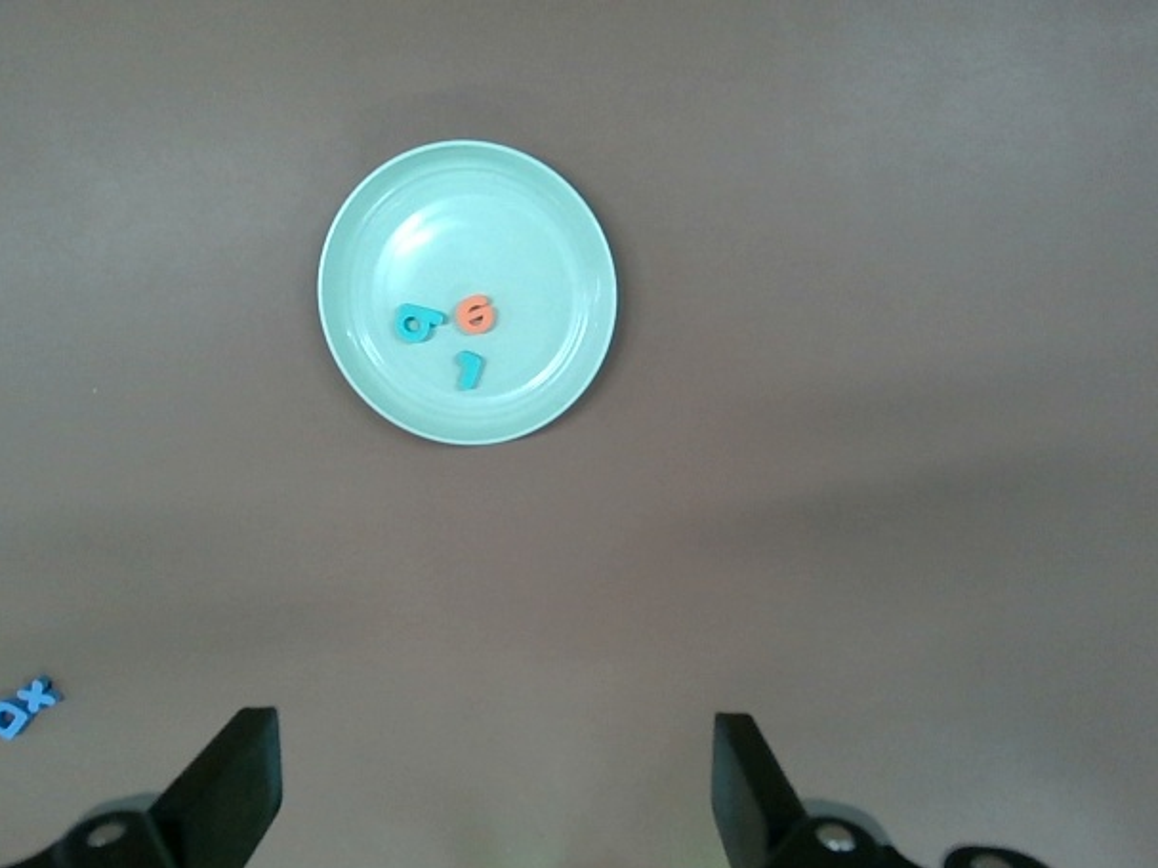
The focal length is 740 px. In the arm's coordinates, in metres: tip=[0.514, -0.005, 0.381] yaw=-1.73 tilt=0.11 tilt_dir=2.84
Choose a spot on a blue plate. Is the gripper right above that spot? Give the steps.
Blue plate: pixel (460, 220)
Going straight down, the gripper lands at: (539, 429)
Gap right in the image ~ -0.052 m
Gap up in the image ~ 0.142 m
Image right, in the arm's axes = (cos(yaw), sin(yaw)) = (cos(-1.73), sin(-1.73)) = (-0.159, -0.987)
Image up, in the arm's axes = (-sin(yaw), cos(yaw)) = (0.987, -0.159)
Move = gap right * image right + gap up * image up = -0.052 * (-0.159, -0.987) + 0.142 * (0.987, -0.159) = (0.148, 0.029) m
Target = tip + move = (0.514, -0.005) + (0.148, 0.029) = (0.662, 0.024) m
Distance to move = sqrt(0.148**2 + 0.029**2) = 0.151 m
Lined up (within 0.02 m)? 0.151 >= 0.02, so no
